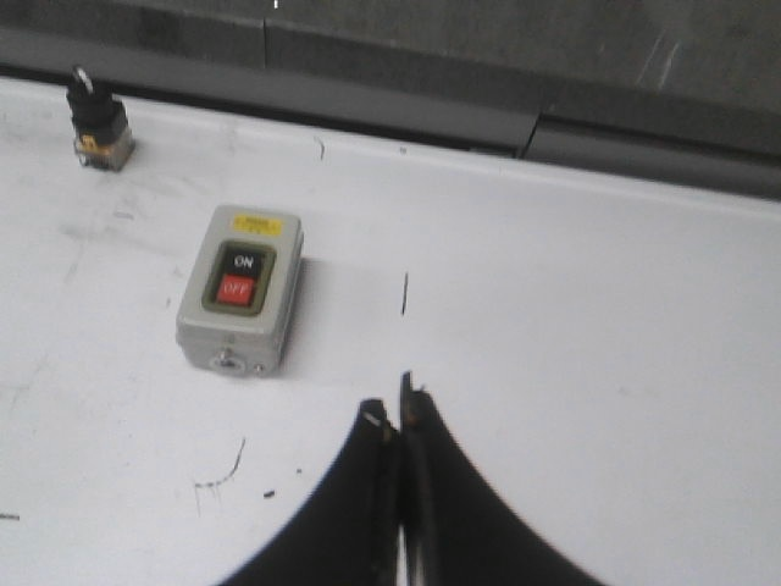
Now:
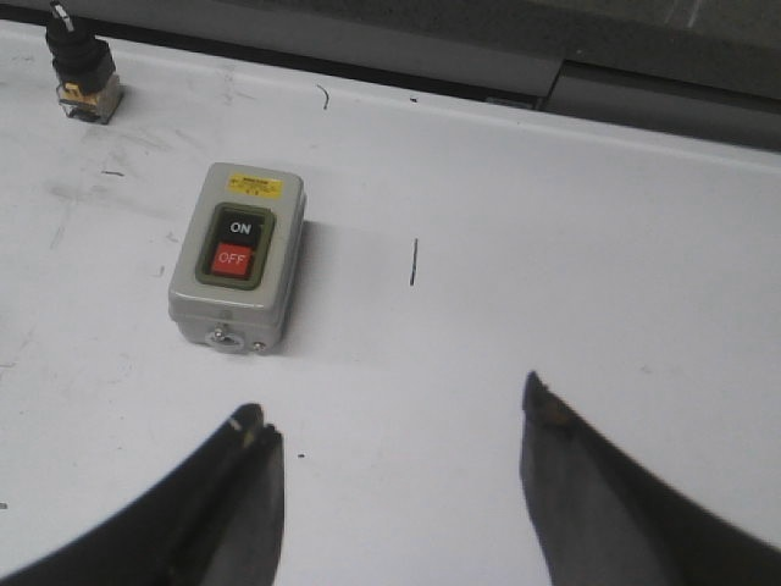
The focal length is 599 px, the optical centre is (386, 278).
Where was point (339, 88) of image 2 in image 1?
[334, 140]
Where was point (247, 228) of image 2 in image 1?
[249, 262]
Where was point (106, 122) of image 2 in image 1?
[118, 171]
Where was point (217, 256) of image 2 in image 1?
[222, 287]
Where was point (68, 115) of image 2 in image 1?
[83, 164]
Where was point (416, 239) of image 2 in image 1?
[407, 273]
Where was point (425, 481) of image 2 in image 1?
hidden
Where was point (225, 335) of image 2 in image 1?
[228, 358]
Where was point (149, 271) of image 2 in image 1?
[156, 304]
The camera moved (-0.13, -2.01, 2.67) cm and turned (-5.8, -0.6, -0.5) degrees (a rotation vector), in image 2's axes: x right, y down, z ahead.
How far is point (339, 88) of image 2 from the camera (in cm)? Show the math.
Same point in image 1: (334, 140)
Lens distortion: small
Without the rotation = (334, 140) rotated by (5.8, 0.6, 0.5) degrees = (340, 74)
Disparity in y = 74 - 88 = -14 px
Pixels from centre = 74 - 278 = -204 px
Depth = (focal length * move down - pixels from centre * move ahead) / disparity = (599 * (-2.01) - (-204) * 2.67) / (-14) = (-1203.99 - (-544.68)) / (-14) = -659.31 / (-14) = 47.1 cm
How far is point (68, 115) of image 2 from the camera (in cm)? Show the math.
Same point in image 1: (83, 164)
Lens distortion: small
Without the rotation = (83, 164) rotated by (5.8, 0.6, 0.5) degrees = (85, 98)
Disparity in x = 85 - 68 = 17 px
Pixels from centre = 85 - 386 = -301 px
Depth = (focal length * move right - pixels from centre * move ahead) / disparity = (599 * (-0.13) - (-301) * 2.67) / 17 = (-77.87 - (-803.67)) / 17 = 725.8 / 17 = 42.7 cm
